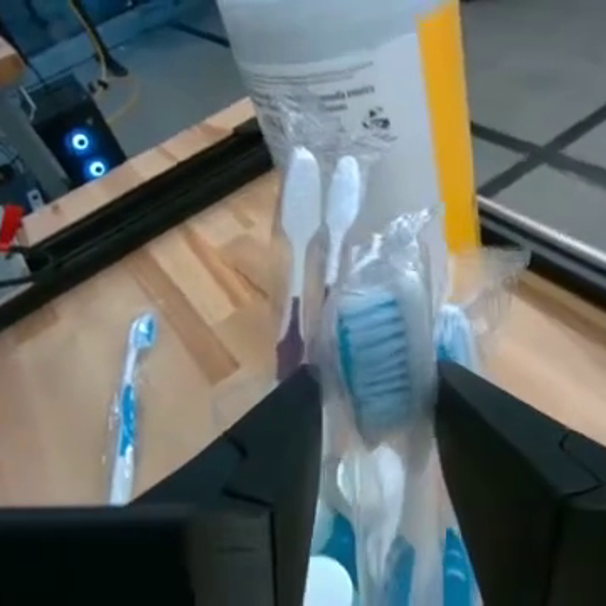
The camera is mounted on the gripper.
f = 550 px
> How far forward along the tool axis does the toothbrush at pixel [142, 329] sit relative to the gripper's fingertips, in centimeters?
27.5 cm
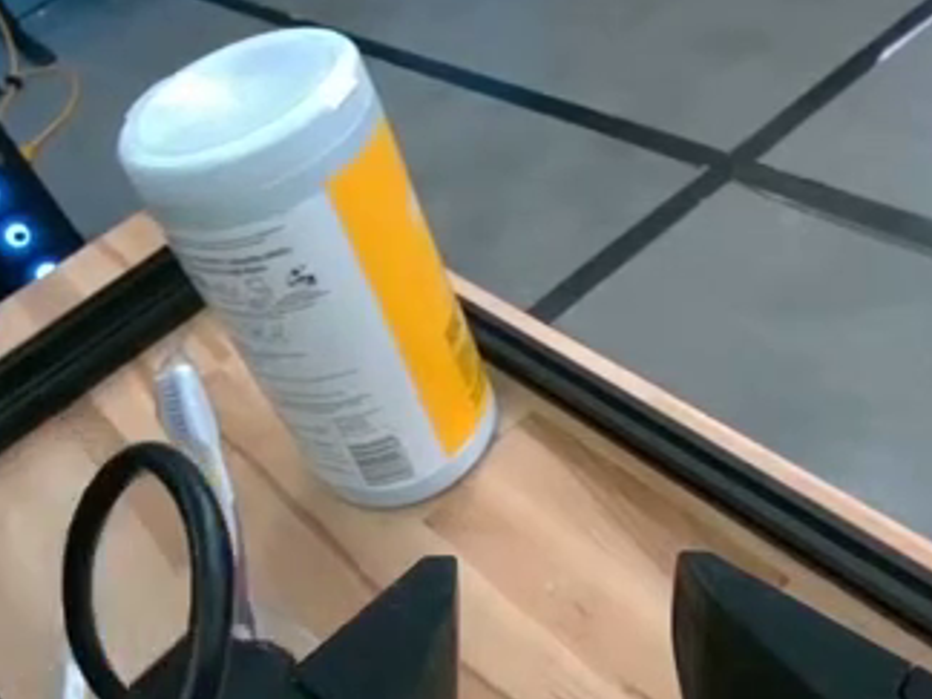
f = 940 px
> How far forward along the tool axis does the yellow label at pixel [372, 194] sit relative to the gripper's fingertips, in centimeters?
29.4 cm
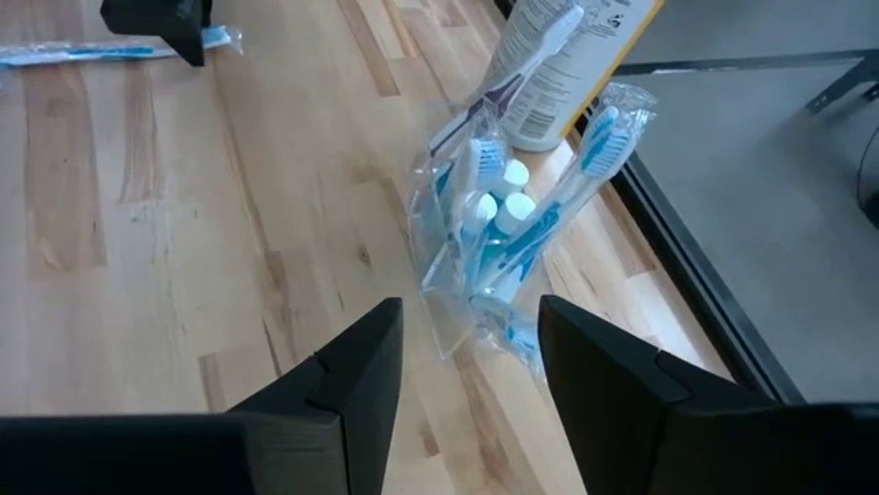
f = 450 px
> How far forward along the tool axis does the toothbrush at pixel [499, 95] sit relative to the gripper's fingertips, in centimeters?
24.8 cm
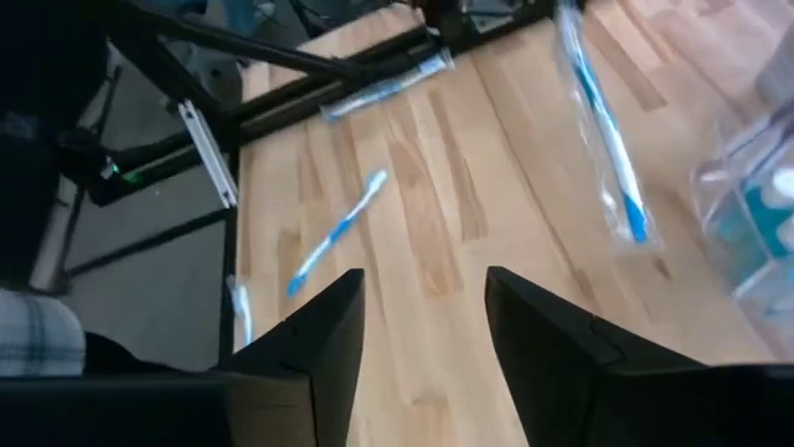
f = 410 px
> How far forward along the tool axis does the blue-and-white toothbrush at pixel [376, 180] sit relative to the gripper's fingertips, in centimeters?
39.1 cm
